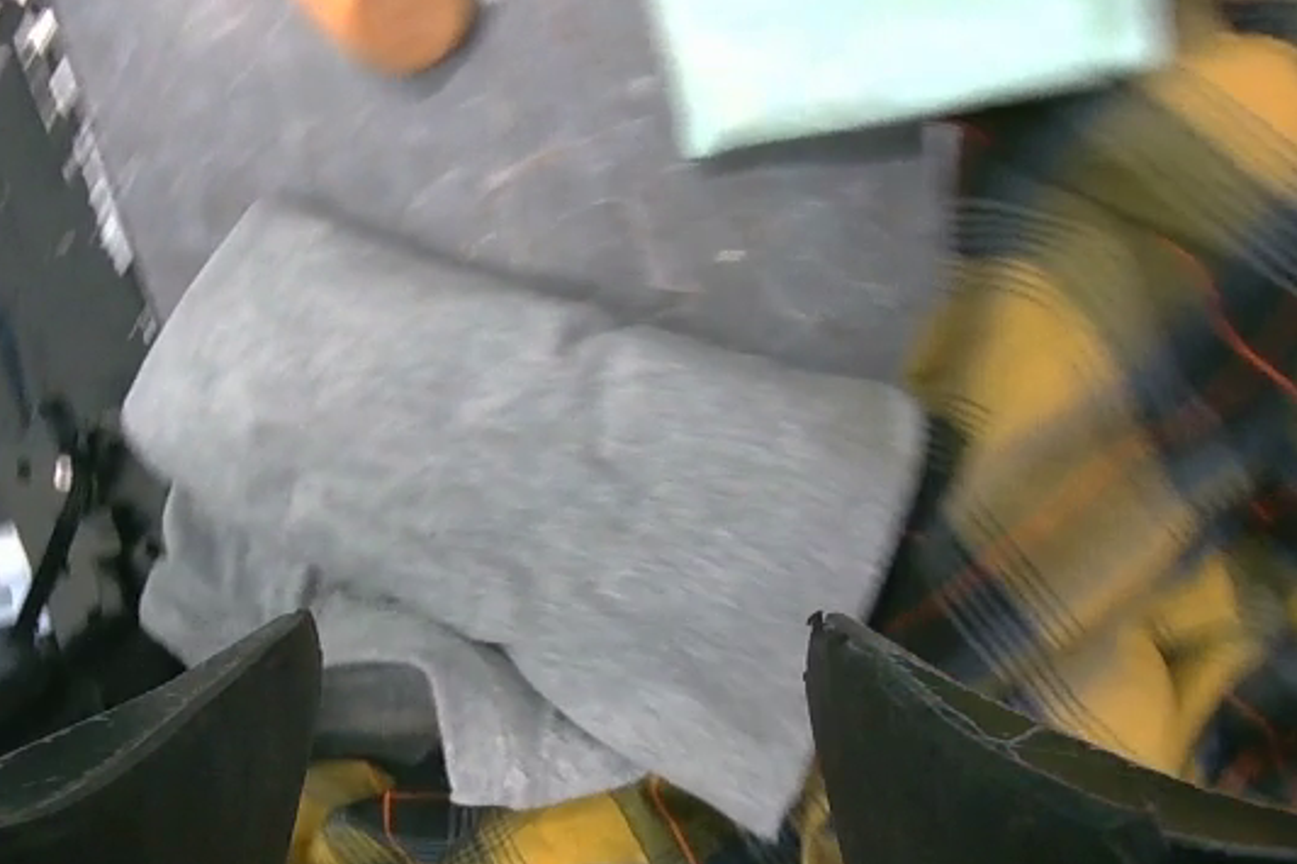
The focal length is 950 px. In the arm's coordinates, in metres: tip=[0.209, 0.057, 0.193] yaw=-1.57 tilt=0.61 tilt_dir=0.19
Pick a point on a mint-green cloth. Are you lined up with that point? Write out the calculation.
Mint-green cloth: pixel (796, 35)
Spot straight below the gripper: (623, 436)
Error right in the picture: about 0.046 m
Error up in the picture: about 0.115 m
Picture right, in the arm's axes = (cos(yaw), sin(yaw)) = (cos(-1.57), sin(-1.57)) = (0.001, -1.000)
Picture up, in the arm's axes = (-sin(yaw), cos(yaw)) = (1.000, 0.001)
Move = error right * picture right + error up * picture up = 0.046 * (0.001, -1.000) + 0.115 * (1.000, 0.001) = (0.115, -0.046) m
New position = tip + move = (0.209, 0.057) + (0.115, -0.046) = (0.324, 0.011) m
Distance to move = sqrt(0.115^2 + (-0.046)^2) = 0.124 m
Lined up (within 0.02 m)? 0.124 >= 0.02, so no
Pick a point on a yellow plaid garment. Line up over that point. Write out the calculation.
Yellow plaid garment: pixel (1125, 563)
Spot straight below the gripper: (623, 436)
Error right in the picture: about 0.142 m
Error up in the picture: about -0.027 m
Picture right, in the arm's axes = (cos(yaw), sin(yaw)) = (cos(-1.57), sin(-1.57)) = (0.001, -1.000)
Picture up, in the arm's axes = (-sin(yaw), cos(yaw)) = (1.000, 0.001)
Move = error right * picture right + error up * picture up = 0.142 * (0.001, -1.000) + (-0.027) * (1.000, 0.001) = (-0.027, -0.142) m
New position = tip + move = (0.209, 0.057) + (-0.027, -0.142) = (0.182, -0.085) m
Distance to move = sqrt((-0.027)^2 + (-0.142)^2) = 0.145 m
Lined up already (within 0.02 m)? 0.145 >= 0.02, so no
